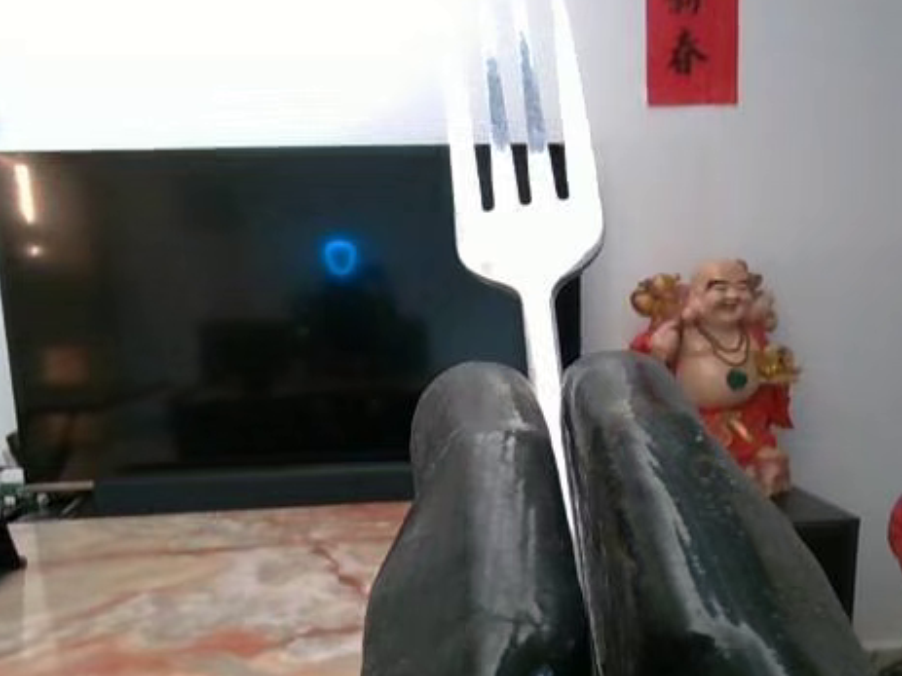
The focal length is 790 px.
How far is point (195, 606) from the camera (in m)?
0.642
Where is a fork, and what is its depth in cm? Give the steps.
Location: (525, 246)
Opposite edges: (464, 263), (596, 252)
Size in the image = sqrt((596 - 464)**2 + (263 - 252)**2) = 132 px
Physical size ~ 1.9 cm
Distance = focal length * physical size / size in the image = 790 * 1.9 / 132 = 11.4 cm
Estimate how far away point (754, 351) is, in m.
1.489
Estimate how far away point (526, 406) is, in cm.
8.9
